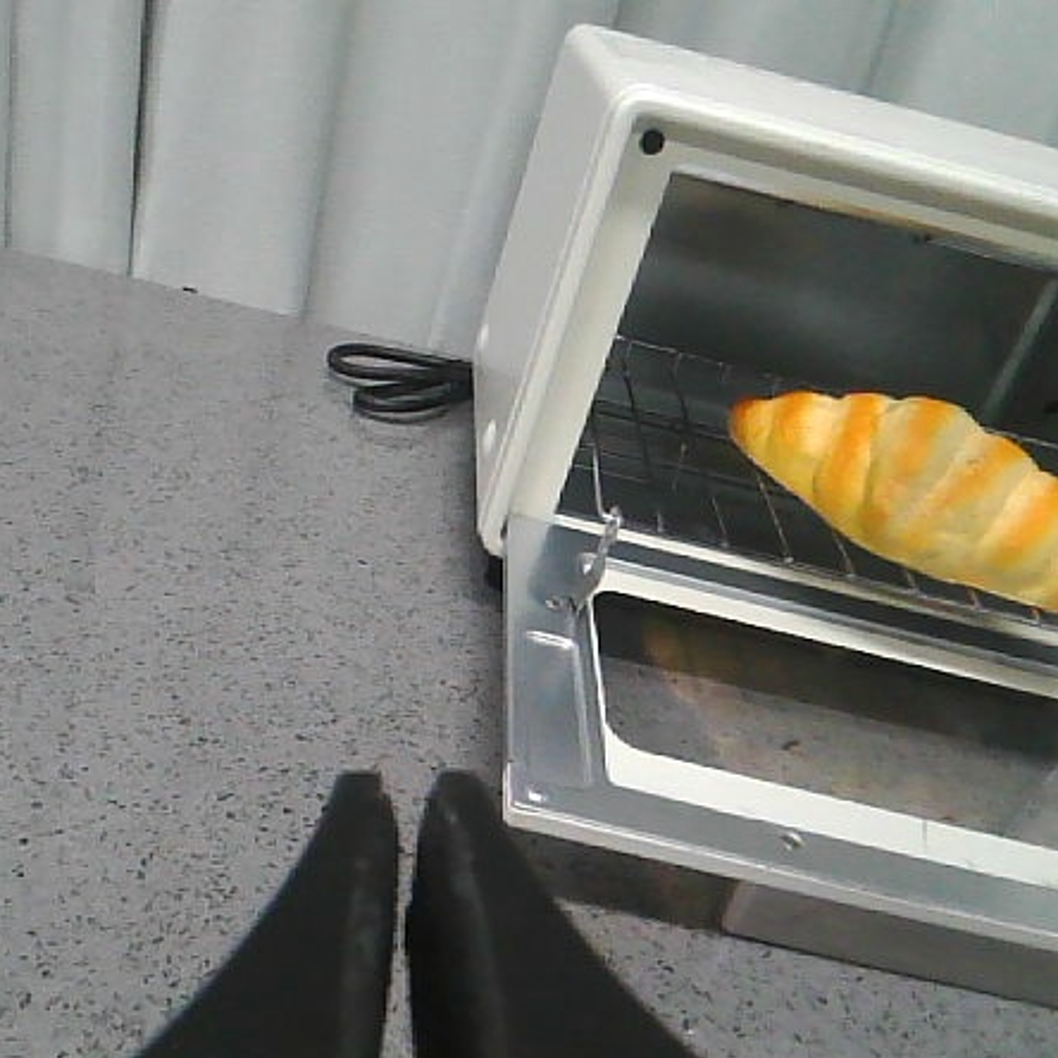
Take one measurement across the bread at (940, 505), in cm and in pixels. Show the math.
Real size ~ 5.7 cm
Edges: (910, 567), (980, 426)
Size in the image = sqrt((980 - 910)**2 + (567 - 426)**2) = 157 px
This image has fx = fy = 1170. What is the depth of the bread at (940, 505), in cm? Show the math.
Depth = focal length * real size / size in the image = 1170 * 5.7 / 157 = 42.5 cm
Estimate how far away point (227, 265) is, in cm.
69.2
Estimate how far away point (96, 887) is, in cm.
30.8
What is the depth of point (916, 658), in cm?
44.3
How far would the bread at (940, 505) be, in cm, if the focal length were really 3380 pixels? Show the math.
Depth = focal length * real size / size in the image = 3380 * 5.7 / 157 = 122.7 cm
